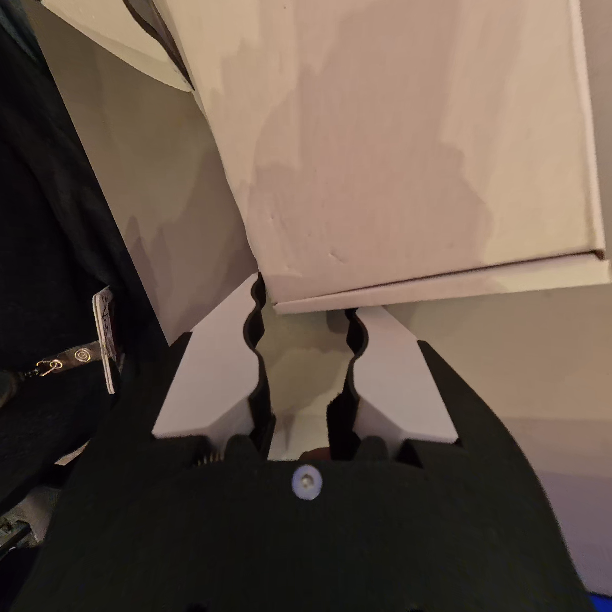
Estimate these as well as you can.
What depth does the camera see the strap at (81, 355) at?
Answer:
16.6 cm
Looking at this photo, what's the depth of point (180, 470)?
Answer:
5.5 cm
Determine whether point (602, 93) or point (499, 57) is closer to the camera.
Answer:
point (499, 57)
